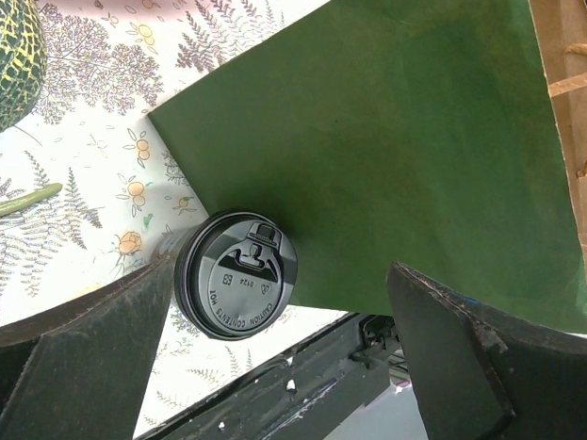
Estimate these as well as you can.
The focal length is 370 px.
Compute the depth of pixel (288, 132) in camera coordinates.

The camera is 0.211m from pixel (288, 132).

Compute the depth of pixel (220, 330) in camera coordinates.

The camera is 0.233m from pixel (220, 330).

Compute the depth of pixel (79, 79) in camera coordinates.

The camera is 0.269m from pixel (79, 79).

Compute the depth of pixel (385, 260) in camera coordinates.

The camera is 0.235m from pixel (385, 260).

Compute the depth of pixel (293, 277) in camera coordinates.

The camera is 0.265m from pixel (293, 277).

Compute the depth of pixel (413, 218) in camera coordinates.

The camera is 0.201m from pixel (413, 218).

